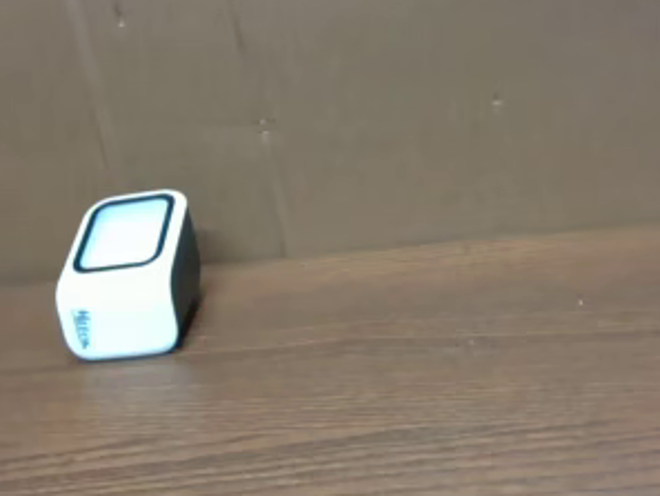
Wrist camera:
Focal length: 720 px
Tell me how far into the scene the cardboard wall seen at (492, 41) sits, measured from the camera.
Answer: 570 mm
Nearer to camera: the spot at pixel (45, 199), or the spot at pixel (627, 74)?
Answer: The spot at pixel (627, 74)
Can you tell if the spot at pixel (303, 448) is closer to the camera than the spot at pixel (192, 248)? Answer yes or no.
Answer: Yes
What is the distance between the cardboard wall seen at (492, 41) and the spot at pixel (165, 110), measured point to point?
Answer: 280 mm
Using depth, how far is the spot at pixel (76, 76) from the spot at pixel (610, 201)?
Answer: 469 mm
